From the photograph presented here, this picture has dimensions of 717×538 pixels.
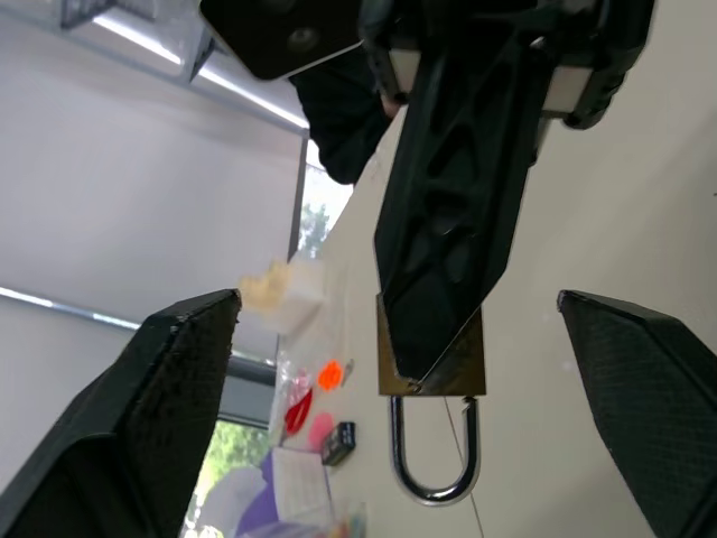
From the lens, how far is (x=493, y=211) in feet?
0.29

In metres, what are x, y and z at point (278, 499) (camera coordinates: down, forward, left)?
(0.202, 0.388, 0.071)

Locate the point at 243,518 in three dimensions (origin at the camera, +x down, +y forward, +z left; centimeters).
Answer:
(22.8, 40.2, 10.5)

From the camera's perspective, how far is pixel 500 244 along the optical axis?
0.297ft

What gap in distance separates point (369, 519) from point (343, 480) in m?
0.06

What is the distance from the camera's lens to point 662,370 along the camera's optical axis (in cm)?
6.7

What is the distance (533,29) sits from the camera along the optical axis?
8.7 centimetres

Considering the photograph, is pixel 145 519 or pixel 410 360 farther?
pixel 410 360

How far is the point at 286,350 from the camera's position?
70.7 cm

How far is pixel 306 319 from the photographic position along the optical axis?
0.67m

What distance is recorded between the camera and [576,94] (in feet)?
0.33

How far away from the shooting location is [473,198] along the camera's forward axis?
3.51 inches

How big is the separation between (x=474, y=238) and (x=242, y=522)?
0.41m

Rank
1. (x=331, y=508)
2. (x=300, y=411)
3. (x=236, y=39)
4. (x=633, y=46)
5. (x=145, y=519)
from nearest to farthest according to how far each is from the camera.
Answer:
(x=145, y=519), (x=633, y=46), (x=236, y=39), (x=331, y=508), (x=300, y=411)

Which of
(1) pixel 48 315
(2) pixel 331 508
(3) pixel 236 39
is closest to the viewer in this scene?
(3) pixel 236 39

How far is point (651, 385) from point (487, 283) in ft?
0.11

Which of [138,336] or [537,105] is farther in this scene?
[537,105]

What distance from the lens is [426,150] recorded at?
0.298 feet

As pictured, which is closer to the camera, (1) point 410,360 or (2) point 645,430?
(2) point 645,430

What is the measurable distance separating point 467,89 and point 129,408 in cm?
8.4

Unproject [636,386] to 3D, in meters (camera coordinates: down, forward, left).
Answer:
(0.019, 0.074, -0.047)

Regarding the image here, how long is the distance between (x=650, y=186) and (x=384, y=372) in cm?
19.8

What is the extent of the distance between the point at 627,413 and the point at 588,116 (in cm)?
7.1
